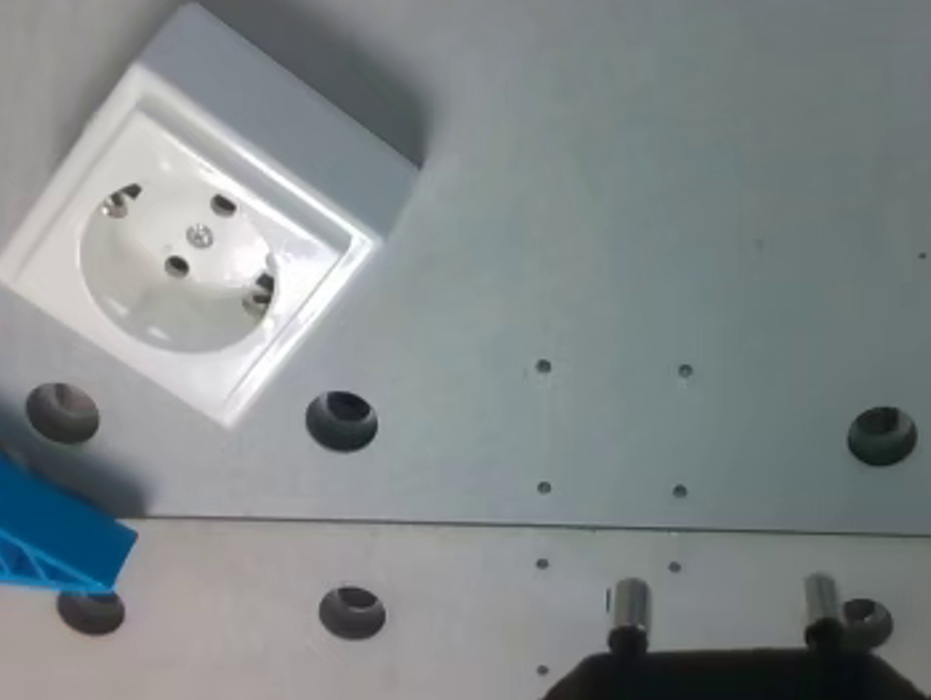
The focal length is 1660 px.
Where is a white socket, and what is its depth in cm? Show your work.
Location: (219, 200)
Endpoints: (109, 352), (305, 86)
Size in pixels = sqrt((305 - 109)^2 + (352 - 86)^2) = 330 px
Physical size: about 7.2 cm
Depth = focal length * physical size / size in pixels = 1660 * 7.2 / 330 = 36.2 cm
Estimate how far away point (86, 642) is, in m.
0.45
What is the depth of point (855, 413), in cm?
41.5
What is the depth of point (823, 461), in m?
0.42
